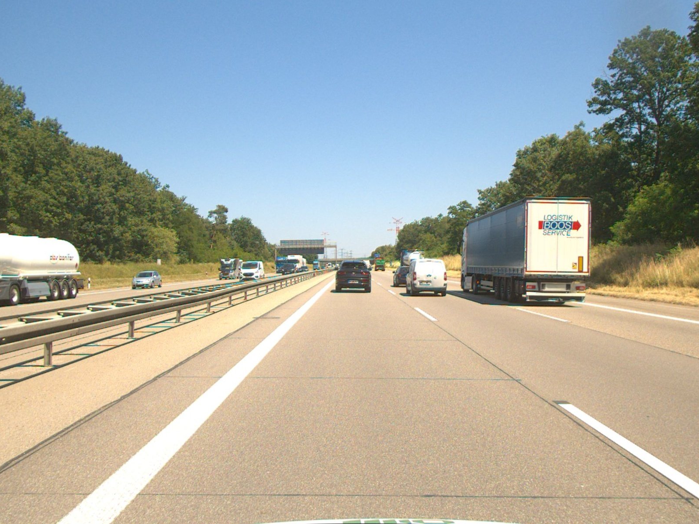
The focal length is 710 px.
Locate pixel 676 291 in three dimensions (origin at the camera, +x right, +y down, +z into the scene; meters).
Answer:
(15.28, 1.34, 32.67)

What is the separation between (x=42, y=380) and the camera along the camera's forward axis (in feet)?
30.9

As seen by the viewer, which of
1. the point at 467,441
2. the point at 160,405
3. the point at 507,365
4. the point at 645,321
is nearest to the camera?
the point at 467,441

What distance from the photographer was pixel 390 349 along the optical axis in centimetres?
1291

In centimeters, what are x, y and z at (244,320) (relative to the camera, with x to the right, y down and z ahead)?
(-288, 154, 1948)

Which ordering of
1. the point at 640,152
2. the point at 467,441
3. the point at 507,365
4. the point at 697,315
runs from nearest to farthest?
the point at 467,441 → the point at 507,365 → the point at 697,315 → the point at 640,152

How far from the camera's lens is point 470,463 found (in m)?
5.49

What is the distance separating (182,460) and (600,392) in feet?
17.8

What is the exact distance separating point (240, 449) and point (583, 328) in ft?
43.9

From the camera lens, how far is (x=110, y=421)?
271 inches

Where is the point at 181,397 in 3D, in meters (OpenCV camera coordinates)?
(-1.92, 1.48, 8.12)

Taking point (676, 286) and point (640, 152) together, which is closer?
point (676, 286)

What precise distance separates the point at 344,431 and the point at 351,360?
16.3 ft

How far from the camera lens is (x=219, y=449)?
19.5 feet

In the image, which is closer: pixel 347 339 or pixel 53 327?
pixel 53 327

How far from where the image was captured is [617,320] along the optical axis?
20.3 meters

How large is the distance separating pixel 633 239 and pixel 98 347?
1752 inches

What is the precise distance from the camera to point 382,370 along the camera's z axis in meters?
10.4

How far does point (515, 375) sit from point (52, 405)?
19.8 feet

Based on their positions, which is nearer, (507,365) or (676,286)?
(507,365)

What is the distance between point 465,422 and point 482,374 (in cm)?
324

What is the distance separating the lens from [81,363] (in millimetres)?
11167

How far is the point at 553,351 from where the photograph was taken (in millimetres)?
12806
